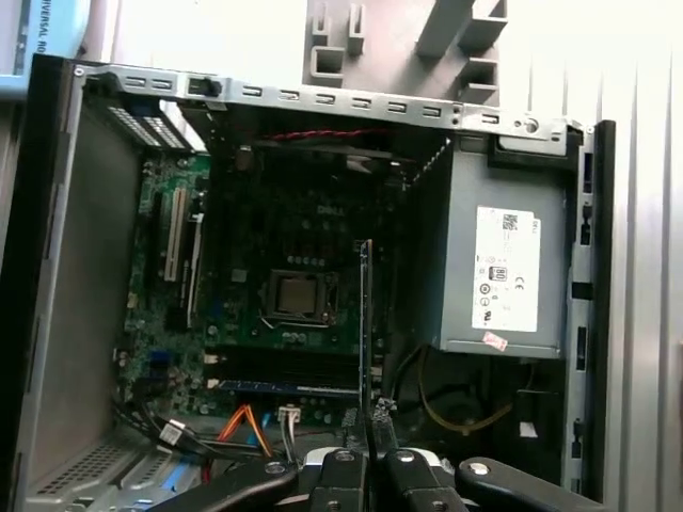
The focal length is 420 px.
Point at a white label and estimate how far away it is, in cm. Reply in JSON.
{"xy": [508, 234], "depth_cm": 27.3}
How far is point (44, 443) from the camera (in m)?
0.289
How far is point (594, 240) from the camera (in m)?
0.266
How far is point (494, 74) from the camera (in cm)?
40.3
